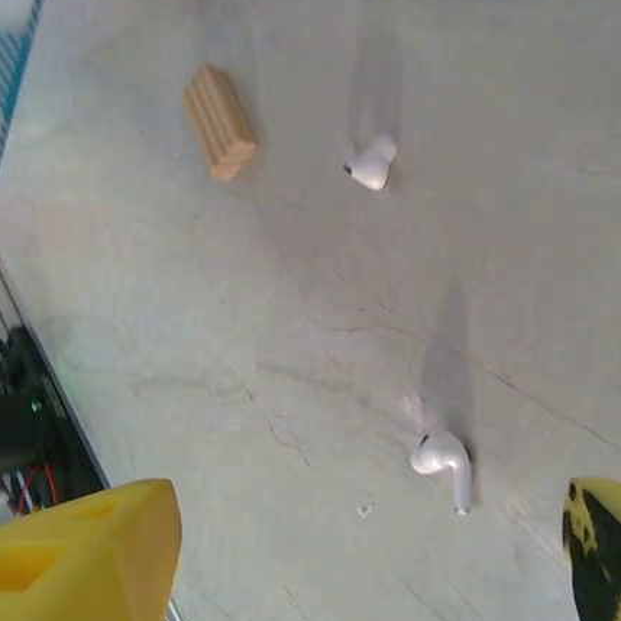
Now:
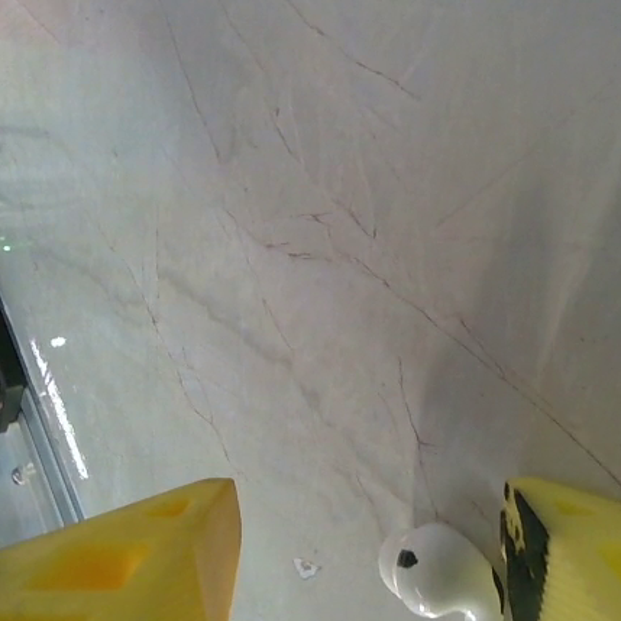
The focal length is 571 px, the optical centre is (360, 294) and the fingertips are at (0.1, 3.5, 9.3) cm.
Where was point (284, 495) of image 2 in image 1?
[348, 469]
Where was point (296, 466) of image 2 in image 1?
[355, 447]
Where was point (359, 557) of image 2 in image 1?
[396, 482]
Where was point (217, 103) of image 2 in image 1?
[301, 266]
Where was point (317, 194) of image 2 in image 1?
[360, 298]
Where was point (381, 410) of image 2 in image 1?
[403, 391]
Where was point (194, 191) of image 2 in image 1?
[285, 312]
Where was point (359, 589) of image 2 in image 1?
[398, 503]
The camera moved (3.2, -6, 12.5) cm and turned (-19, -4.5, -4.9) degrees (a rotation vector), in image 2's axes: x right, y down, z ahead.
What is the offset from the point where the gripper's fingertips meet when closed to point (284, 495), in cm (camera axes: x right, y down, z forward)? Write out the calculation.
Same point in image 1: (348, 469)
Lens distortion: small
With the camera's turn undone = (348, 469) rotated by (19, 4.5, 4.9) degrees = (386, 275)
Shift in y = 275 - 495 = -220 px
Pixels from centre = 275 - 294 = -19 px
Depth = (focal length * move down - pixels from centre * move ahead) / shift = (571 * (-6) - (-19) * 12.5) / (-220) = (-3426 - (-237.5)) / (-220) = -3188.5 / (-220) = 14.5 cm
Right of the camera = (x - centre x) * depth / focal length = (284 - 360) * 14.5 / 571 = -1.9 cm
Down from the camera = (y - centre y) * depth / focal length = (495 - 294) * 14.5 / 571 = 5.1 cm
Offset = (right, down, depth) - fingertips = (-1.9, 5.1, 14.5) - (0.1, 3.5, 9.3) = (-2.0, 1.6, 5.2) cm
Between the fingers? no
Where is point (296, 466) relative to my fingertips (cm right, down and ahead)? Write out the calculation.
Same point in image 1: (355, 447)
Lens distortion: small
With the camera's turn undone = (355, 447) rotated by (19, 4.5, 4.9) degrees = (395, 255)
Shift in y = 255 - 466 = -211 px
Pixels from centre = 255 - 294 = -39 px
Depth = (focal length * move down - pixels from centre * move ahead) / shift = (571 * (-6) - (-39) * 12.5) / (-211) = (-3426 - (-487.5)) / (-211) = -2938.5 / (-211) = 13.9 cm
Right of the camera = (x - centre x) * depth / focal length = (296 - 360) * 13.9 / 571 = -1.6 cm
Down from the camera = (y - centre y) * depth / focal length = (466 - 294) * 13.9 / 571 = 4.2 cm
Offset = (right, down, depth) - fingertips = (-1.6, 4.2, 13.9) - (0.1, 3.5, 9.3) = (-1.7, 0.7, 4.6) cm
Between the fingers? no
